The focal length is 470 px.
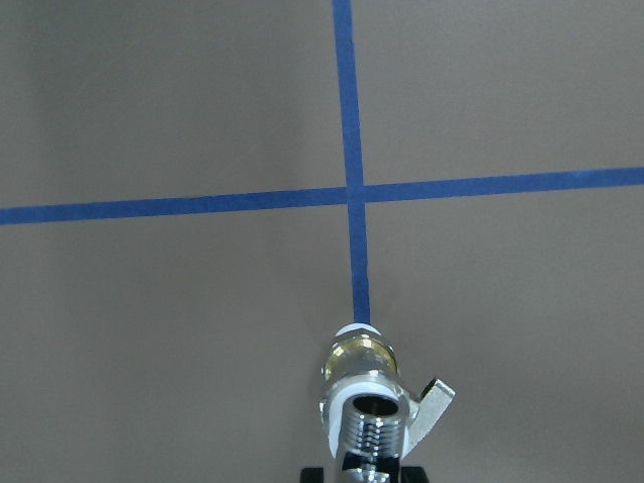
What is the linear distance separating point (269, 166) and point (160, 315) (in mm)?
113

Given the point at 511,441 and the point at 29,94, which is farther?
the point at 511,441

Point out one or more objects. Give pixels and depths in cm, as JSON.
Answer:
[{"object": "PPR valve", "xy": [363, 357], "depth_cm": 23.5}, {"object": "pipe", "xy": [369, 428], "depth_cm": 18.6}, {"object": "grey lever", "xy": [434, 399], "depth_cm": 23.1}]

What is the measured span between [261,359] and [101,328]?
0.100 meters

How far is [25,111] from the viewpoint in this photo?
26.7 centimetres

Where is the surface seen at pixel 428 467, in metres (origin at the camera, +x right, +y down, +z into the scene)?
(0.067, 0.142, 0.294)

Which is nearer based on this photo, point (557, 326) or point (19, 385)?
point (557, 326)

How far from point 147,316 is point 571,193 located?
0.259 meters

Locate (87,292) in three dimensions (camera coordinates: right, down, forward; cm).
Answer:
(-14.3, 3.1, 28.4)

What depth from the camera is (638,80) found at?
0.250 meters

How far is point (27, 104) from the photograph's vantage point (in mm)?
266

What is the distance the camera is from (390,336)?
281 mm

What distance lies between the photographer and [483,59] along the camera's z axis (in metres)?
0.251

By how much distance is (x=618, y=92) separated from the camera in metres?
0.251

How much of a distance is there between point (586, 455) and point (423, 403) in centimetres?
13.9

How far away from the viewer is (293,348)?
28.4cm

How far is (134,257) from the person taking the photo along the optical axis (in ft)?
0.915

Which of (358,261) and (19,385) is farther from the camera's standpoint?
(19,385)
